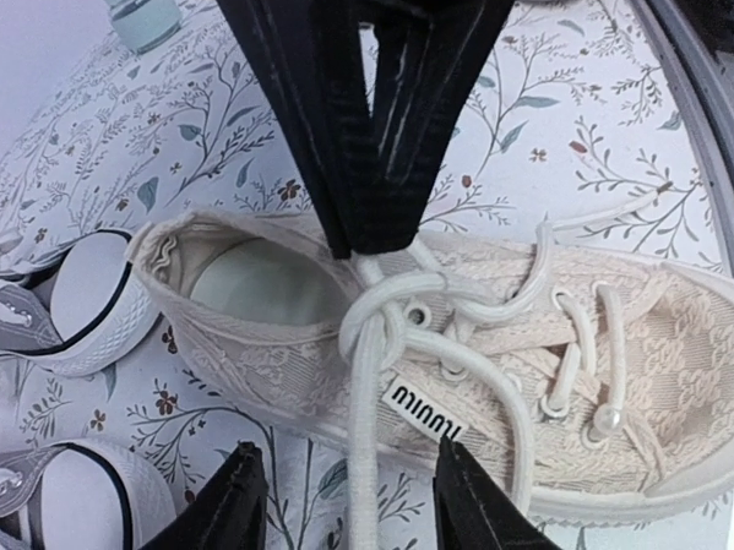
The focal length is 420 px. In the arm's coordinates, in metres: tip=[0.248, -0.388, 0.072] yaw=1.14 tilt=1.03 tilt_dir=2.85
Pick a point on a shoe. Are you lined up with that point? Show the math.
Shoe: pixel (22, 501)
Spot straight below the gripper: (391, 470)
Gap right in the picture ≈ -0.158 m
Gap up in the picture ≈ -0.035 m
Picture right, in the arm's axes = (cos(yaw), sin(yaw)) = (cos(1.14), sin(1.14)) = (0.418, 0.909)
Picture up, in the arm's axes = (-sin(yaw), cos(yaw)) = (-0.909, 0.418)
Move = gap right × picture right + gap up × picture up = -0.158 × (0.418, 0.909) + (-0.035) × (-0.909, 0.418) = (-0.034, -0.158) m
Target = tip + move = (0.248, -0.388) + (-0.034, -0.158) = (0.214, -0.546) m
Length of the move = √((-0.034)² + (-0.158)²) = 0.162 m
Lined up (within 0.02 m)? 0.162 ≥ 0.02, so no
